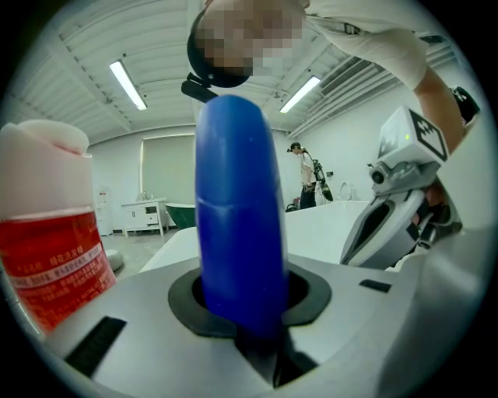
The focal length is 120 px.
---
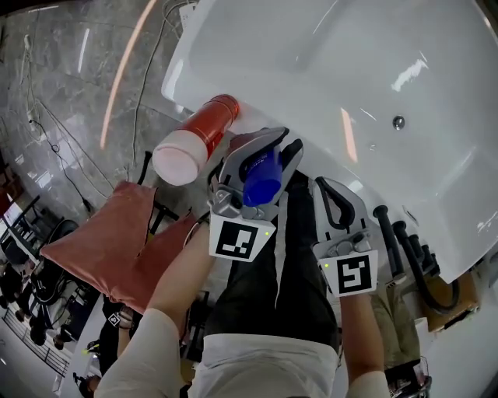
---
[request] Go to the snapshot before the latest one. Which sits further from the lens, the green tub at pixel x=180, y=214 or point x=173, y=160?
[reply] Point x=173, y=160 sits farther back.
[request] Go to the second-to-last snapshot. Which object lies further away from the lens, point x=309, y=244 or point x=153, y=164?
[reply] Point x=153, y=164 is more distant.
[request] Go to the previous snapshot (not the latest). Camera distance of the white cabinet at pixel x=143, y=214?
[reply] It's 219 cm away.
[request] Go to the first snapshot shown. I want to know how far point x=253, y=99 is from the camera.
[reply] Point x=253, y=99 sits about 250 cm away.
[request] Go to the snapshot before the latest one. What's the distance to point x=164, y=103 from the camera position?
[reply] Maybe 201 cm.
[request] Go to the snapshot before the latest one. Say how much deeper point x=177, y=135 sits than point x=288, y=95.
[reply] About 84 cm further away.
